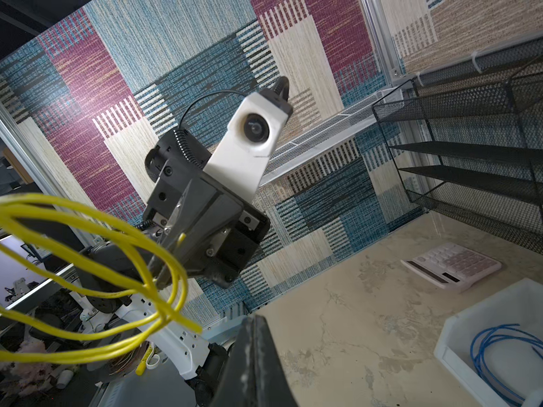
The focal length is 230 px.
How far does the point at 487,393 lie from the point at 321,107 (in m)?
0.654

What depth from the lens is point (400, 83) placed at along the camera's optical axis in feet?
2.154

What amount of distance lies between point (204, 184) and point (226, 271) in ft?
0.237

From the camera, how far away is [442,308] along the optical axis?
19.89 inches

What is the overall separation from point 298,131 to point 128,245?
2.245 ft

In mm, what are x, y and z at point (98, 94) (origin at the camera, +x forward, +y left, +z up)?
(597, 480, 284)

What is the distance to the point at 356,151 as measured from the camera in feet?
2.505

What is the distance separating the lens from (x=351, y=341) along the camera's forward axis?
53.1 centimetres

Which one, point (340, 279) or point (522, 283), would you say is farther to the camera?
point (340, 279)

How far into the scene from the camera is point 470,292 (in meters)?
0.507

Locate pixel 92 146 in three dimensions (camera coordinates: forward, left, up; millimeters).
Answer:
(626, 521, 157)

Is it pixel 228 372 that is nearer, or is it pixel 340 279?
pixel 228 372

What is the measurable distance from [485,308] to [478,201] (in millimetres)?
342

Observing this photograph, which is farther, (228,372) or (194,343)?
(194,343)

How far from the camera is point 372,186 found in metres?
0.801

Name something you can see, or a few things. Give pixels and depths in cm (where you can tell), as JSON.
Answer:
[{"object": "white bin", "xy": [460, 327], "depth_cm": 40.0}, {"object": "blue cable", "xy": [509, 352]}]

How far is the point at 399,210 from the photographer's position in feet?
2.759

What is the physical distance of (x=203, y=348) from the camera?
0.475 m
